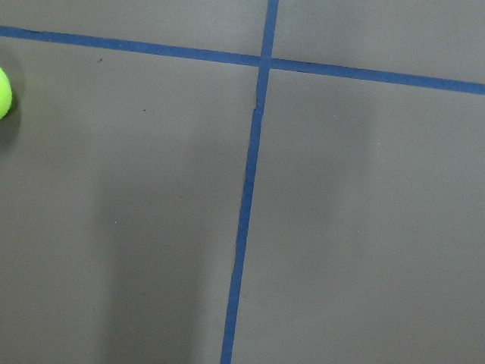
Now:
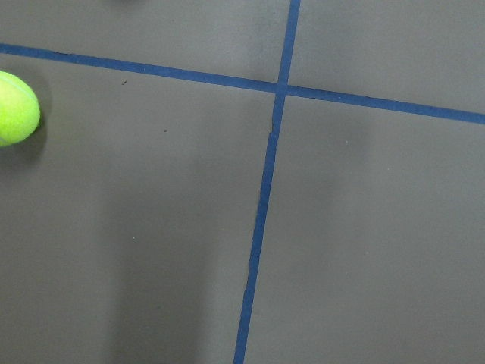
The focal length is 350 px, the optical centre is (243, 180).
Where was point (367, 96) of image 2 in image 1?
[356, 68]
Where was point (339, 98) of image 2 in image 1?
[325, 71]
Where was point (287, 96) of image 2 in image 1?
[271, 70]
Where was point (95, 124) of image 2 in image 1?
[71, 105]
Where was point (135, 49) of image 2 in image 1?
[110, 25]
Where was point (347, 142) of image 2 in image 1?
[335, 116]
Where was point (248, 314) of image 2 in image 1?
[236, 298]
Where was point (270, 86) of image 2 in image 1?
[253, 60]
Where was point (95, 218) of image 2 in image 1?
[74, 203]
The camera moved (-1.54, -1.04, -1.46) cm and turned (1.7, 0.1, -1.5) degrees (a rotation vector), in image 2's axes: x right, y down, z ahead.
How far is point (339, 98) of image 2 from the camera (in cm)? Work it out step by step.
Match in image 1: (325, 71)
Lens distortion: small
With the camera's turn undone = (325, 71) rotated by (-1.7, -0.1, 1.5) degrees = (326, 84)
Shift in y = 84 - 98 = -14 px
Pixels from centre = 84 - 180 = -96 px
Depth = (focal length * move down - pixels from centre * move ahead) / shift = (350 * (-1.04) - (-96) * (-1.46)) / (-14) = (-364 - 140.16) / (-14) = -504.16 / (-14) = 36.0 cm
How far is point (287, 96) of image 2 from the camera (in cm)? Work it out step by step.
Match in image 1: (271, 70)
Lens distortion: small
With the camera's turn undone = (271, 70) rotated by (-1.7, -0.1, 1.5) degrees = (273, 82)
Shift in x = 273 - 287 = -14 px
Pixels from centre = 273 - 243 = 30 px
Depth = (focal length * move right - pixels from centre * move ahead) / shift = (350 * (-1.54) - 30 * (-1.46)) / (-14) = (-539 - (-43.8)) / (-14) = -495.2 / (-14) = 35.4 cm
